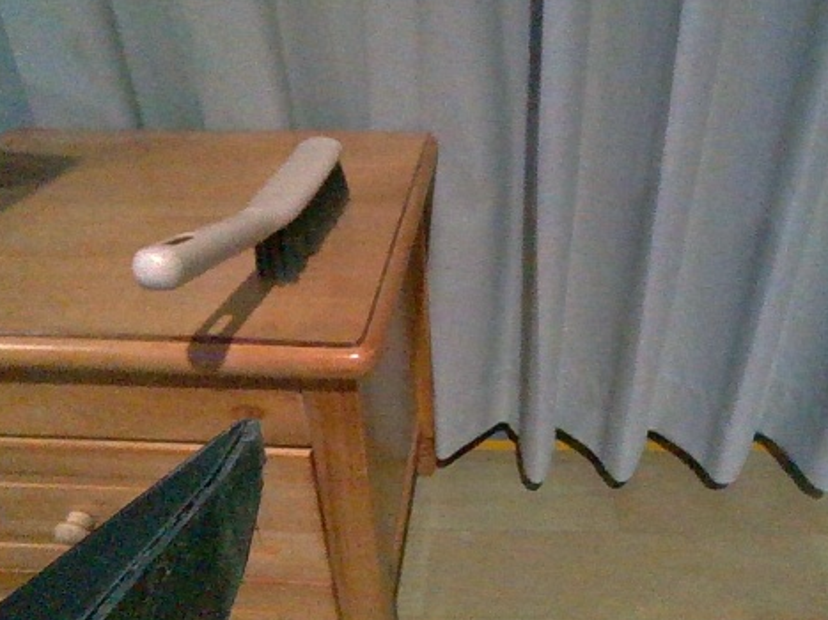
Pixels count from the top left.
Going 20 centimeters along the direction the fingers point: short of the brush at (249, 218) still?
Yes
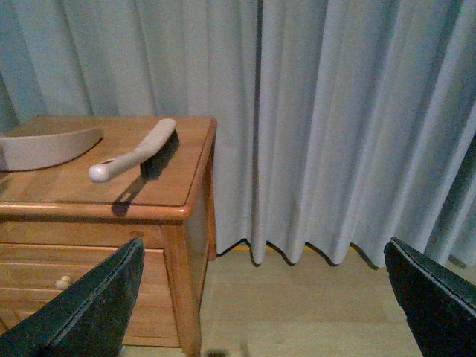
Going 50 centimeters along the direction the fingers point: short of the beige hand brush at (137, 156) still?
No
